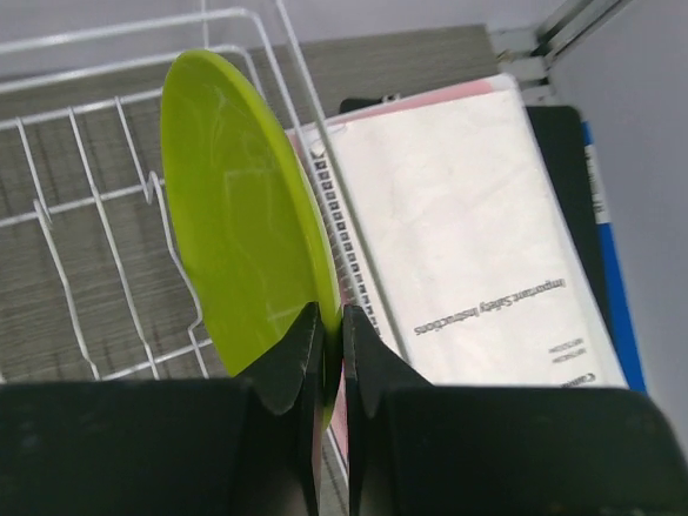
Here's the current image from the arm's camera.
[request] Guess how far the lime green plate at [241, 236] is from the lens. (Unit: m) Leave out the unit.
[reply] 0.189
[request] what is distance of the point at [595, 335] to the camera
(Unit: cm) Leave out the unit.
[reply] 36.9
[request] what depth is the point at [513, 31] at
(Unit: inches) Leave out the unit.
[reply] 17.3
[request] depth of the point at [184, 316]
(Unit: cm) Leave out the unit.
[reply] 31.0
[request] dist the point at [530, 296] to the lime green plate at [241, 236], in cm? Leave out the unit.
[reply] 25.4
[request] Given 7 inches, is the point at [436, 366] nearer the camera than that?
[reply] No
